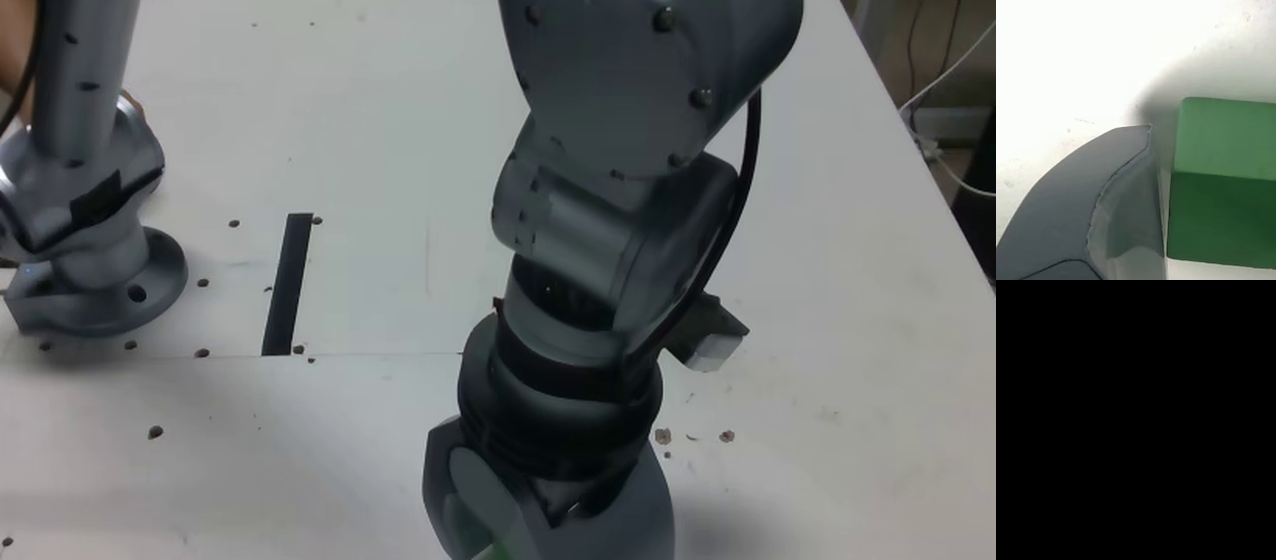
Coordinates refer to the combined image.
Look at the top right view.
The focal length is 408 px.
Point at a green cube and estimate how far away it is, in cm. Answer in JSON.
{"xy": [1240, 177], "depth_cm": 10.8}
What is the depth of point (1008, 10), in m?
0.129
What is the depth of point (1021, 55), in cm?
13.9
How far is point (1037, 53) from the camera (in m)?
0.138
